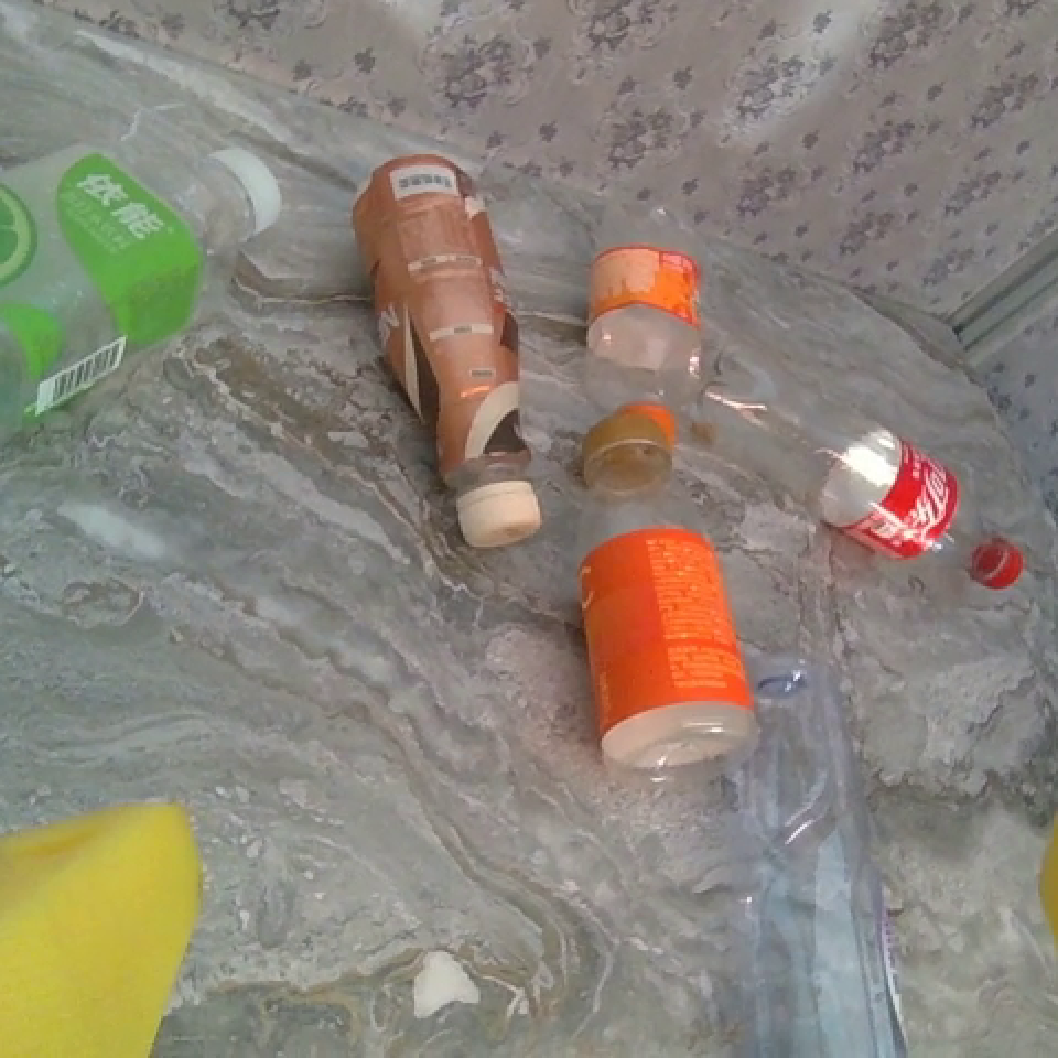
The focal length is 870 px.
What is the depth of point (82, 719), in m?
0.25
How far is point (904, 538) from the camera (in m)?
0.48
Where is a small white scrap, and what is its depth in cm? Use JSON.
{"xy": [435, 979], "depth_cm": 26.7}
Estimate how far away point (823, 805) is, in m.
0.40
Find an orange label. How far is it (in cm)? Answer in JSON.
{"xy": [644, 305], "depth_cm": 43.1}
